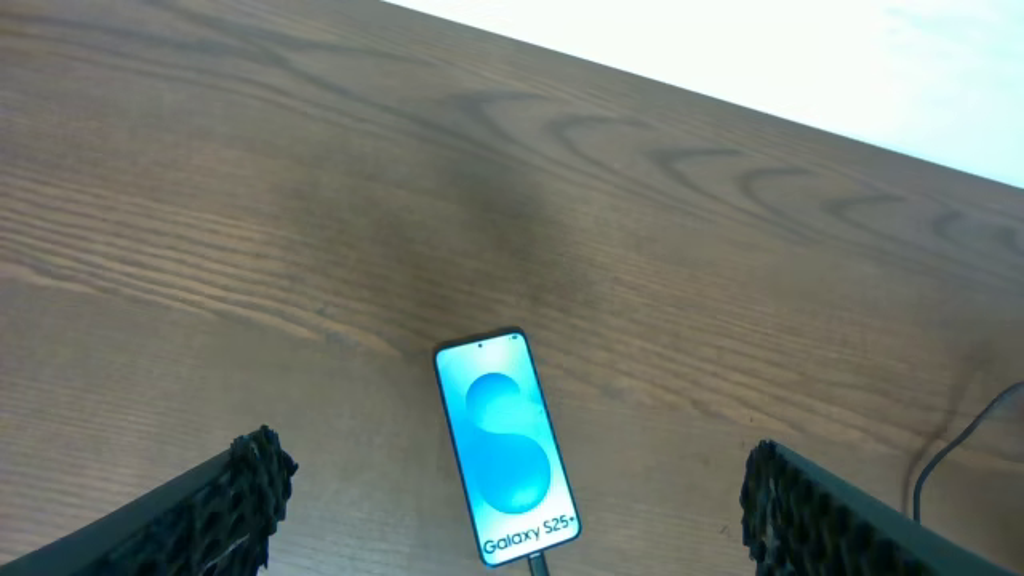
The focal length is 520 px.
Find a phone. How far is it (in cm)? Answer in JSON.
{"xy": [520, 503], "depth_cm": 36.9}
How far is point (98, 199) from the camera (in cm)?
39.5
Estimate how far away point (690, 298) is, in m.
0.471
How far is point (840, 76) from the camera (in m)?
0.520
